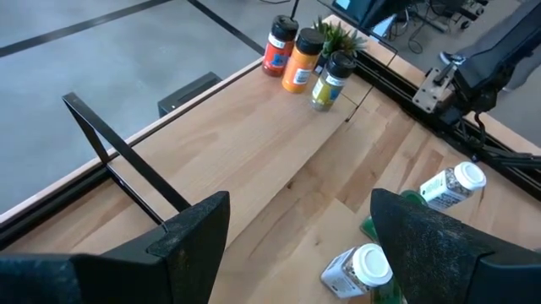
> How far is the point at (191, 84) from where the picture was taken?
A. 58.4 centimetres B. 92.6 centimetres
B. 92.6 centimetres
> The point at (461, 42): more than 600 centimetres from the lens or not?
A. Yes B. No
B. No
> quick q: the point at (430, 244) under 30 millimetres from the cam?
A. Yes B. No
B. No
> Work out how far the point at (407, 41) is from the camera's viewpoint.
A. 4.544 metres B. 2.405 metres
B. 2.405 metres
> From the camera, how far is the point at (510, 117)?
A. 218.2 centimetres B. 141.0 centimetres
A. 218.2 centimetres
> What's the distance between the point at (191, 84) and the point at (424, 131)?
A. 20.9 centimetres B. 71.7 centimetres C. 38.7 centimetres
B. 71.7 centimetres
